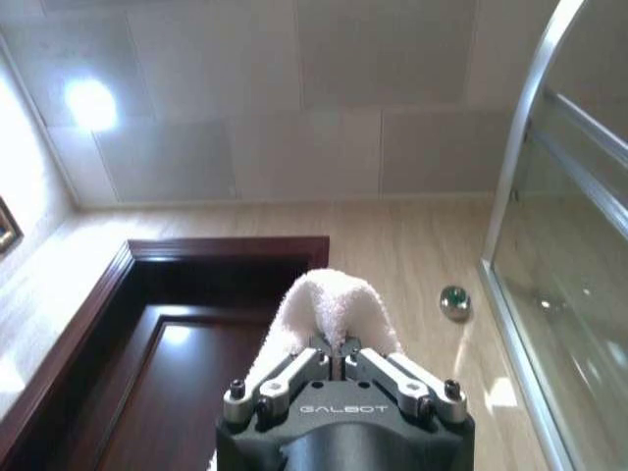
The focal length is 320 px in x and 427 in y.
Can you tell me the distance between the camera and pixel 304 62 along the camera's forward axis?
1.17m

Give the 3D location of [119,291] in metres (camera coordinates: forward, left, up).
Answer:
(1.144, 0.714, -0.138)

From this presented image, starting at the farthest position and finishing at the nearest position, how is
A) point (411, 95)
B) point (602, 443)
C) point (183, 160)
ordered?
point (183, 160), point (411, 95), point (602, 443)

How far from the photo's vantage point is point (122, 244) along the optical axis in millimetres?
1280

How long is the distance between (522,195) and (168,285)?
123.9cm

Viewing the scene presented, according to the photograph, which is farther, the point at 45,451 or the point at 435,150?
the point at 435,150

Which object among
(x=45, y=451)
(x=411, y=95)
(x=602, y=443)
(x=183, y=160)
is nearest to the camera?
(x=602, y=443)

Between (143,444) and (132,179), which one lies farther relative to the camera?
(132,179)

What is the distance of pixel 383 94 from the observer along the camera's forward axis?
3.908ft

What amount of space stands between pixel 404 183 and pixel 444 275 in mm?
384

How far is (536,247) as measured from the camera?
83.1 cm

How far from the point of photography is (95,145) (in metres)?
1.39

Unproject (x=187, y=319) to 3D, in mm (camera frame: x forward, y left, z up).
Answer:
(1184, 481, -219)

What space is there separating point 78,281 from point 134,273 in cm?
21.7

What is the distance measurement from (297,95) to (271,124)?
0.14 meters

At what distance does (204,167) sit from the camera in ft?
4.57

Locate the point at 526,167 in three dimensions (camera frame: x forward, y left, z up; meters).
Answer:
(0.855, -0.564, 0.149)

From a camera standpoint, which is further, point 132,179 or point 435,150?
point 132,179

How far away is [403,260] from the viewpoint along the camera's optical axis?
3.732 feet

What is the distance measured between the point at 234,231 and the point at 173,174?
36.2cm

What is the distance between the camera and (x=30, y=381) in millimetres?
902

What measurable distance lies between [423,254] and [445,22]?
594 mm

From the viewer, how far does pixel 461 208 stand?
1.30 m
